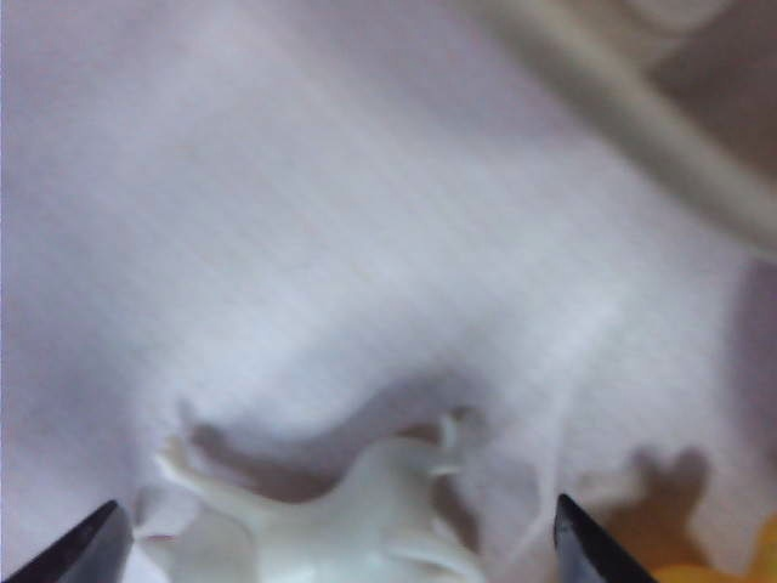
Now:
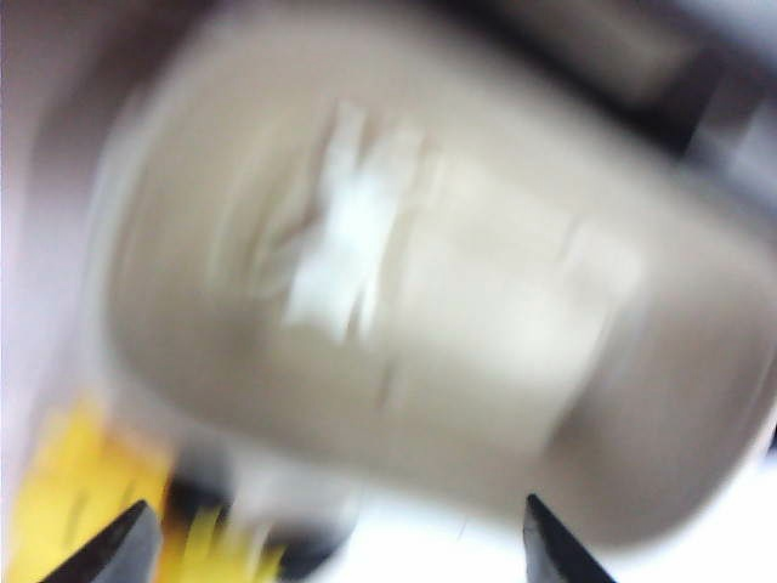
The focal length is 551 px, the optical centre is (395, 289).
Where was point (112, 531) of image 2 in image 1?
on the gripper
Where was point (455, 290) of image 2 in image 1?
out of view
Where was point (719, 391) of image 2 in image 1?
out of view
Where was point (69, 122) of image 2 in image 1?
out of view
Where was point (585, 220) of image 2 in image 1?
out of view
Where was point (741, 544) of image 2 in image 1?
out of view
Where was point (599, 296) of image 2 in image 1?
out of view
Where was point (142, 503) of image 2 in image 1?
on the gripper
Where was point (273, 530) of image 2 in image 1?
out of view
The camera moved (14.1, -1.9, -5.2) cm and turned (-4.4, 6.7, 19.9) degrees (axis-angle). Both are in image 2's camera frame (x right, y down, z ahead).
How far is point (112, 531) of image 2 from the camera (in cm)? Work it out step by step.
Match in image 1: it moves with the camera, so can't triangulate
Estimated depth ≈ 8.4 cm
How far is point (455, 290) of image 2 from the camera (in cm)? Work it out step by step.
Match in image 1: out of view, so can't triangulate
Estimated depth ≈ 18.4 cm
